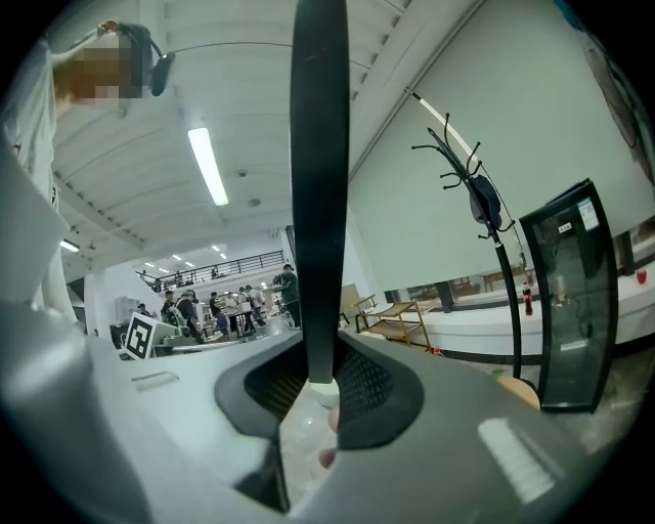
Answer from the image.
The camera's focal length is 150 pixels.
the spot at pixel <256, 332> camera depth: 4.29 m.
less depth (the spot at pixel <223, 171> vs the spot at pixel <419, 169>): The spot at pixel <419, 169>.
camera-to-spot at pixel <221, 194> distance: 1.63 m.
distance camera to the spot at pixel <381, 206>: 1.81 m.
